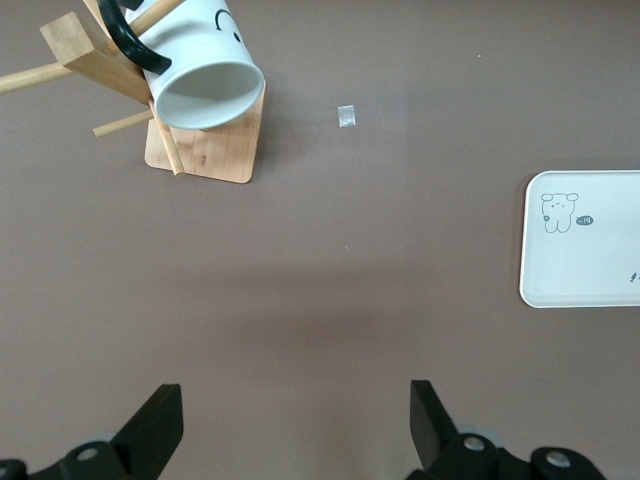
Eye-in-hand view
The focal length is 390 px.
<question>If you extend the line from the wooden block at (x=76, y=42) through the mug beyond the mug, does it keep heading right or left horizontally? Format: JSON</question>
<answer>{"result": "right"}</answer>
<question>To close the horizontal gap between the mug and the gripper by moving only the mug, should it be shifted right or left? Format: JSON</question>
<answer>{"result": "right"}</answer>
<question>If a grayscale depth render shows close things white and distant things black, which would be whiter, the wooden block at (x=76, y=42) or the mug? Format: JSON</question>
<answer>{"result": "the wooden block"}</answer>
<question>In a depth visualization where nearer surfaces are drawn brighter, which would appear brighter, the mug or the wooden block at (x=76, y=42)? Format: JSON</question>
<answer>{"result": "the wooden block"}</answer>
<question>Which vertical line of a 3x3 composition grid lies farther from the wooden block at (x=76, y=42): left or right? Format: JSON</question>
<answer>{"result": "right"}</answer>
